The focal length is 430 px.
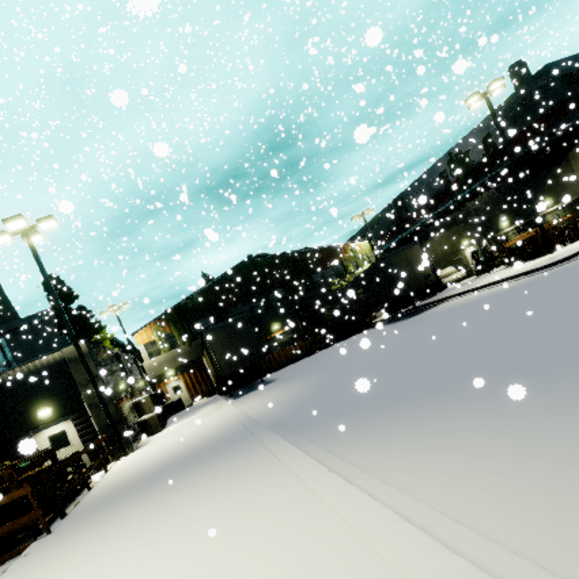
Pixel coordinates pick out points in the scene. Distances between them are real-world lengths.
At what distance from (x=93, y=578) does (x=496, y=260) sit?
1483 inches

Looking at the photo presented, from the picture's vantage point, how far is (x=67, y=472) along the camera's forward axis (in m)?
11.8

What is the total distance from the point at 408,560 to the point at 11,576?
7.15 meters

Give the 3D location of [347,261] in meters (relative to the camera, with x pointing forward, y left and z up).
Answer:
(43.57, -5.66, 2.41)

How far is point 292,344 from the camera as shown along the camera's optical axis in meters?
40.7

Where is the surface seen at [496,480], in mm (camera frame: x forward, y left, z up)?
(3860, -1936, -1797)

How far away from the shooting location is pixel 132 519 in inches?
268

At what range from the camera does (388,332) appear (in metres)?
24.0

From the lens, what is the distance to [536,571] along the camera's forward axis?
8.08 ft

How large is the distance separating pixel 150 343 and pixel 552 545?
3806cm

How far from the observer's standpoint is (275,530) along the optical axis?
4.12 meters

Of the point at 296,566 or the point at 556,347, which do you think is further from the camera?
the point at 556,347

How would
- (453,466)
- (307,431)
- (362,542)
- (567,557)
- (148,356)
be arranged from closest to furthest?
(567,557), (362,542), (453,466), (307,431), (148,356)

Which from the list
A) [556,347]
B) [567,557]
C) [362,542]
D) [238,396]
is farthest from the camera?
[238,396]

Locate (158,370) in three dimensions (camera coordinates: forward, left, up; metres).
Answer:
(37.28, 11.47, -7.26)

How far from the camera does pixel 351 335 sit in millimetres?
38393

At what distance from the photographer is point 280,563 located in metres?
3.42

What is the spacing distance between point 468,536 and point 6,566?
30.5ft

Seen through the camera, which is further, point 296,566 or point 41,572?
point 41,572

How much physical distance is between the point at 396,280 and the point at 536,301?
553 inches

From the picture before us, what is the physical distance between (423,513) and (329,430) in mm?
4739

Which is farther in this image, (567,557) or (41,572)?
(41,572)

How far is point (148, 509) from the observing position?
708cm
